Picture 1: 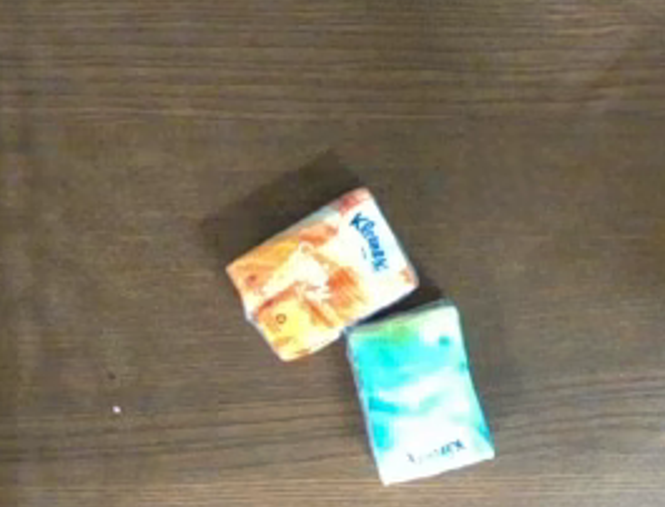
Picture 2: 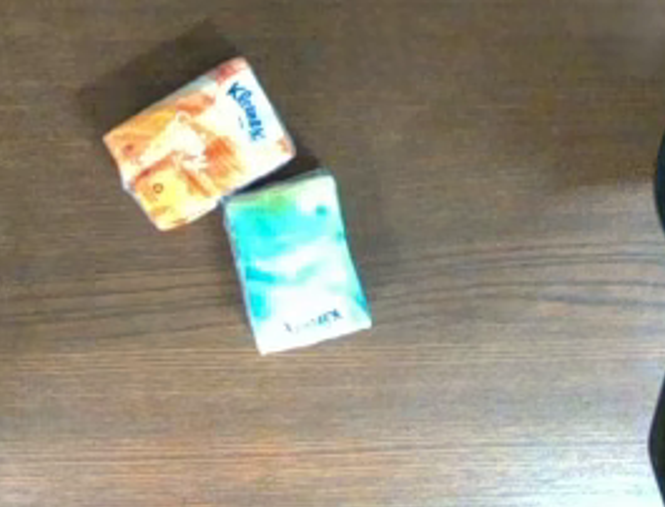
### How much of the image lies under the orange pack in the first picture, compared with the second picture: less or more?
Less

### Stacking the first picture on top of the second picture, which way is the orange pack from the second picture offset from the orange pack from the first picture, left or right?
Left

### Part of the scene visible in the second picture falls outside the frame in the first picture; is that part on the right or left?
Right

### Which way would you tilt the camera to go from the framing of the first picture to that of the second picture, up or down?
Down

